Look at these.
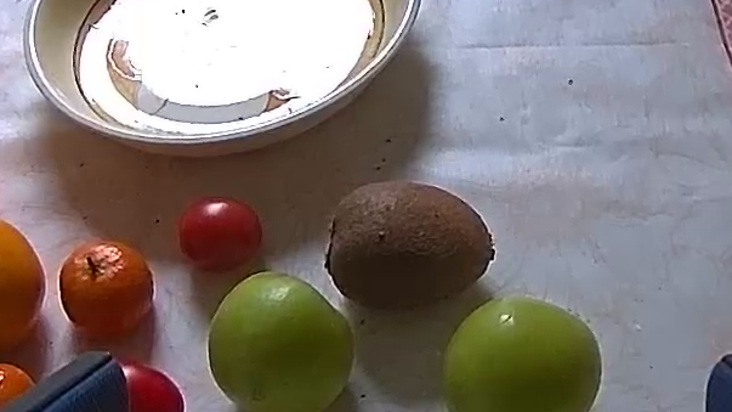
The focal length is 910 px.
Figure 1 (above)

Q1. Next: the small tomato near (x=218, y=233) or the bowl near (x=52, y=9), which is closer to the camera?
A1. small tomato

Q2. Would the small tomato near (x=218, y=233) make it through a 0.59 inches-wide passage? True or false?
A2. false

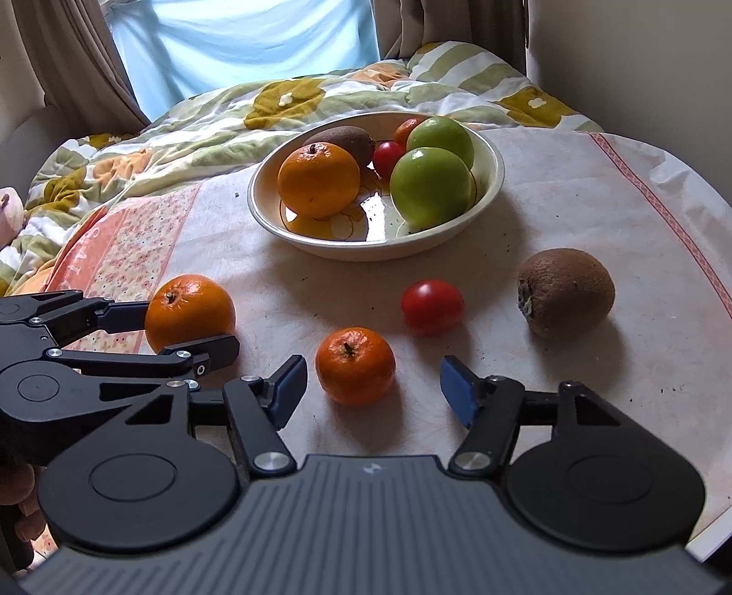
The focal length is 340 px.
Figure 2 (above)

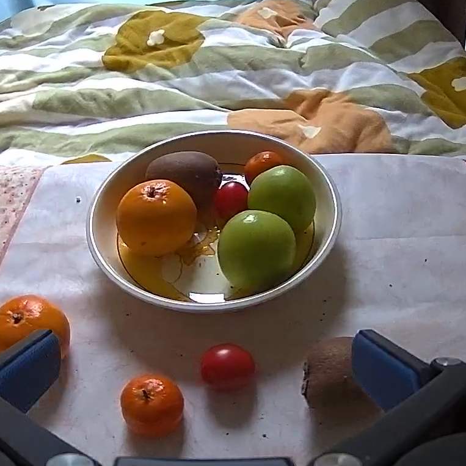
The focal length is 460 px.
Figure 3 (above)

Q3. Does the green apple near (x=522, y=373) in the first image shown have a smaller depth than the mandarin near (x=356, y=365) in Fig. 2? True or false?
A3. false

